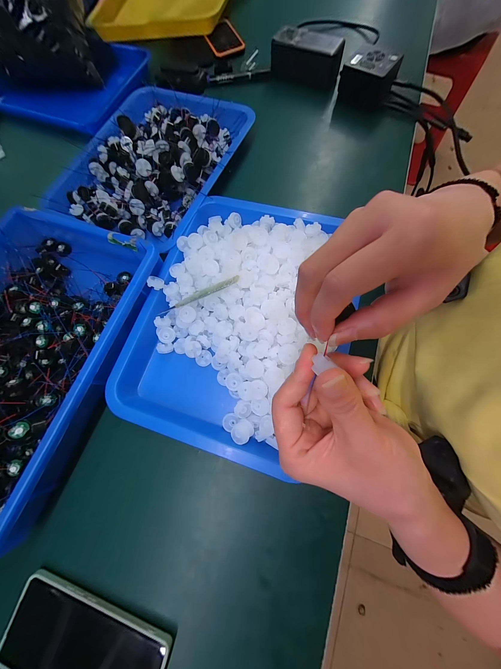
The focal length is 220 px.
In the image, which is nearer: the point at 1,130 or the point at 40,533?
the point at 40,533

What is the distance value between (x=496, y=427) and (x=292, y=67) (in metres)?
0.626

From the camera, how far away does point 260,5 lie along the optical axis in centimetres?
55.9

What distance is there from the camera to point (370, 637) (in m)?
0.655

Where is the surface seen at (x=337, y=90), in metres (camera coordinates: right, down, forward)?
(0.163, -0.458, 0.414)

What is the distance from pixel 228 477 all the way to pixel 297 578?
11.0cm

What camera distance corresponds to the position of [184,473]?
0.259 meters

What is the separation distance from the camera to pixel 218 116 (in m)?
0.378

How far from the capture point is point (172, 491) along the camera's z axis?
253 mm

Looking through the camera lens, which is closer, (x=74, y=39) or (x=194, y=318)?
(x=194, y=318)

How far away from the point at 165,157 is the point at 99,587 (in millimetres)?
530

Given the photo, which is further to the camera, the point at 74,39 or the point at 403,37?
the point at 403,37

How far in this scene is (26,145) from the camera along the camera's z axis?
0.443 metres

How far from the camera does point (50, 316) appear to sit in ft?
0.917

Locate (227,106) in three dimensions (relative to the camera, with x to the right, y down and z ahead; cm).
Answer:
(-4.0, -40.0, 38.7)

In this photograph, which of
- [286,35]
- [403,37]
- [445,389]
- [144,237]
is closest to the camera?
[445,389]

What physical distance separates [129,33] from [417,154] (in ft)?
2.238

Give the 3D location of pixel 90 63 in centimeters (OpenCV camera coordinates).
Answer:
(-32.2, -54.7, 44.5)

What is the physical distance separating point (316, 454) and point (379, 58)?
61.6 centimetres

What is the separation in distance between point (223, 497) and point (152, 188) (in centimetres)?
42.9

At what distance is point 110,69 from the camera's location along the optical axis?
484mm

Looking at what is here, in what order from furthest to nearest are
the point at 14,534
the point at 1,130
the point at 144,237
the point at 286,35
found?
the point at 1,130, the point at 286,35, the point at 144,237, the point at 14,534

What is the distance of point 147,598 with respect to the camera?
0.221 m
